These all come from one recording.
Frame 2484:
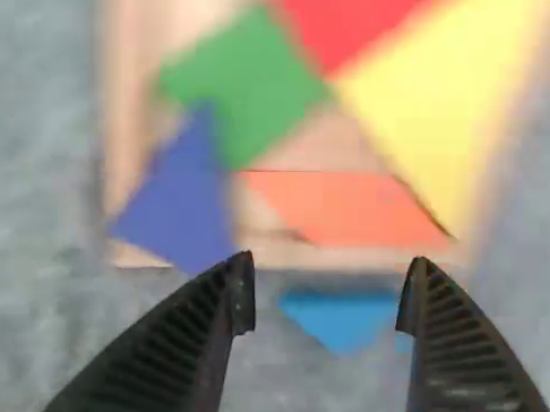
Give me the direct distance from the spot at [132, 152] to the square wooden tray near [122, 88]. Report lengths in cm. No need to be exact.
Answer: 2 cm.
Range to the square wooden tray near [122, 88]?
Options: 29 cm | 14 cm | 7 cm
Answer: 14 cm
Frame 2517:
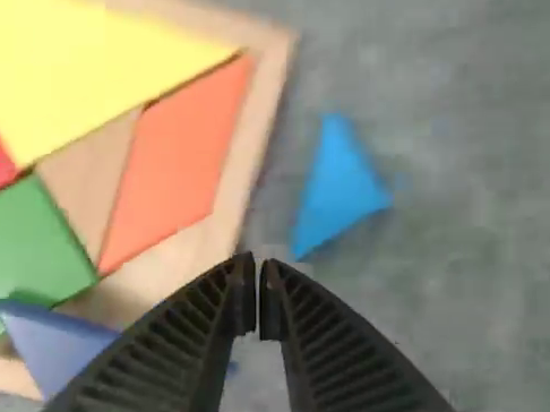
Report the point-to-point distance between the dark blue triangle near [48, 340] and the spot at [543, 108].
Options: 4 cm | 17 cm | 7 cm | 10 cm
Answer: 17 cm
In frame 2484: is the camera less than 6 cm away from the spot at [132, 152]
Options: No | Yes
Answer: No
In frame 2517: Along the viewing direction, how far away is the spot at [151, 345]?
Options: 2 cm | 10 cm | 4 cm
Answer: 10 cm
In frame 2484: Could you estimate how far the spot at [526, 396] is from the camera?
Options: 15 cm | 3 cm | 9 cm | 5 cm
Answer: 9 cm
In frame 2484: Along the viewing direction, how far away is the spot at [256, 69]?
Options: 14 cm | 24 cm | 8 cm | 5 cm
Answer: 14 cm
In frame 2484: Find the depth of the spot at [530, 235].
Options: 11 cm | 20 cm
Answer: 20 cm
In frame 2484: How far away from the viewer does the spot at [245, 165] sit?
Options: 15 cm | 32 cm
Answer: 15 cm
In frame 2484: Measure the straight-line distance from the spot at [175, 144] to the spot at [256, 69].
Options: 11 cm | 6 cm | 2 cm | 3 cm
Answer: 3 cm
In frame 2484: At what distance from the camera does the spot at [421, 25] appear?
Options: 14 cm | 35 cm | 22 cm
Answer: 14 cm
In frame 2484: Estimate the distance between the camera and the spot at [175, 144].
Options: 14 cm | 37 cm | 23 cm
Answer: 14 cm
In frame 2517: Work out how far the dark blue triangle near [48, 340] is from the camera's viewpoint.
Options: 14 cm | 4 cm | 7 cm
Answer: 14 cm
